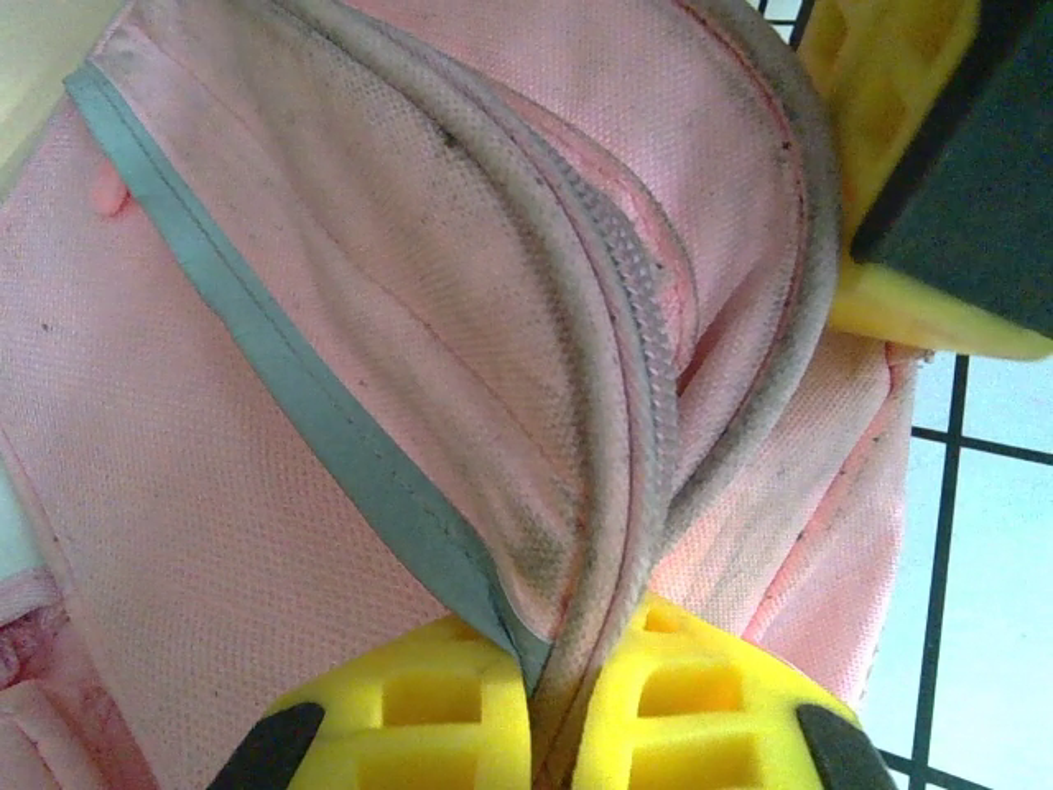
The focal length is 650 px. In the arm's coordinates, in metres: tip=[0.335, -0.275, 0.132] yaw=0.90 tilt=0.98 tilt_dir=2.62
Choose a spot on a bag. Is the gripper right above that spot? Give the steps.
Bag: pixel (415, 308)
Where the gripper would land: (533, 635)
Error right in the image ≈ -0.007 m
Error up in the image ≈ 0.033 m
Image right, in the arm's axes = (cos(yaw), sin(yaw)) = (cos(0.90), sin(0.90)) = (0.622, 0.783)
Image up, in the arm's axes = (-sin(yaw), cos(yaw)) = (-0.783, 0.622)
Move = error right · image right + error up · image up = -0.007 · (0.622, 0.783) + 0.033 · (-0.783, 0.622) = (-0.030, 0.015) m
Goal = tip + move = (0.335, -0.275) + (-0.030, 0.015) = (0.305, -0.260) m
Distance to move = √((-0.030)² + 0.015²) = 0.034 m
Lined up (within 0.02 m)? 0.034 ≥ 0.02, so no
